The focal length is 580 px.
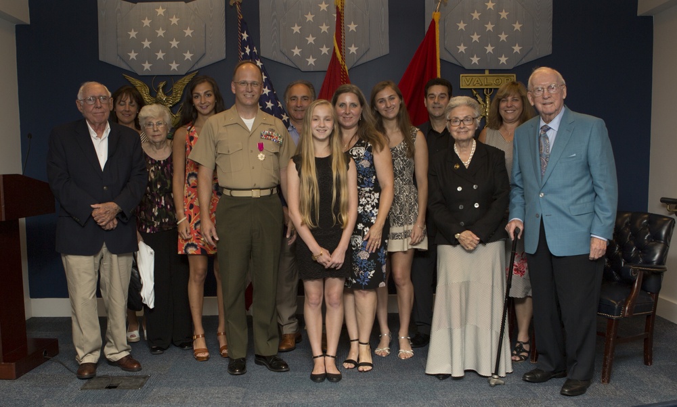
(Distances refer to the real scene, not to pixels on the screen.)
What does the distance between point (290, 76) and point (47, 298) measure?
9.77ft

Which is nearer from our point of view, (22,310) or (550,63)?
(22,310)

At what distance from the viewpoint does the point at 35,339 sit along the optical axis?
4012 millimetres

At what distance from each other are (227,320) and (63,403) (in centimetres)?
102

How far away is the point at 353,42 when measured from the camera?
512cm

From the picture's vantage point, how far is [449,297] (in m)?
3.49

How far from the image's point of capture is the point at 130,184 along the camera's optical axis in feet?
12.1

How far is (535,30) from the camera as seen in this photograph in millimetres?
5137

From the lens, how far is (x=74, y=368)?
3.81 metres

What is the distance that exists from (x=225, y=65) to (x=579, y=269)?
340 cm

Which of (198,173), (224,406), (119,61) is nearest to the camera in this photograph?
(224,406)

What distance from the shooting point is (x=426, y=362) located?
3.66m

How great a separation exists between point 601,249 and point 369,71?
107 inches

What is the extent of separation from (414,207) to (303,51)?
2023 millimetres

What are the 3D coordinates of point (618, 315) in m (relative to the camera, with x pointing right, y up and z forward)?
(1.68, -0.67, 3.48)

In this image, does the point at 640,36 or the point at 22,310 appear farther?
the point at 640,36

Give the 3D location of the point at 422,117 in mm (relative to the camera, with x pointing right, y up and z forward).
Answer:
(697, 719, 4840)

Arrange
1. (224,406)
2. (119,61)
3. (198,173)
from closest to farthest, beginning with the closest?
(224,406) < (198,173) < (119,61)

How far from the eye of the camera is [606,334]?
3.52 meters

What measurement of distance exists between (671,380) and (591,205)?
125 centimetres

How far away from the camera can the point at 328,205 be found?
11.2ft

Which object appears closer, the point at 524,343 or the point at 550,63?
the point at 524,343

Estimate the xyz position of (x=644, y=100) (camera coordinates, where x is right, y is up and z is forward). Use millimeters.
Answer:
(2750, 927, 5215)
